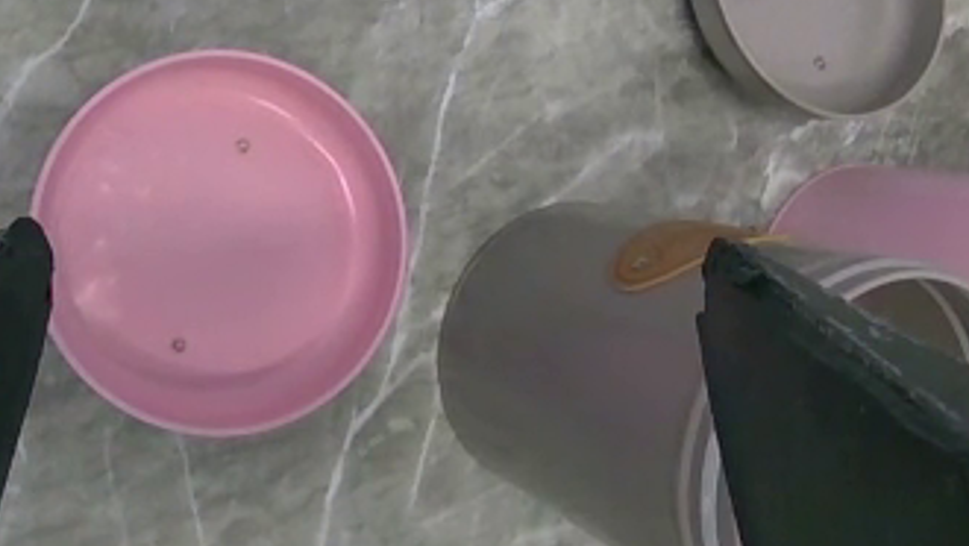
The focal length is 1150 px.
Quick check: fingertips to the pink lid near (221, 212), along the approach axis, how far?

around 12.3 cm

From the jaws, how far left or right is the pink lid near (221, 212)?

5.6 cm to the left

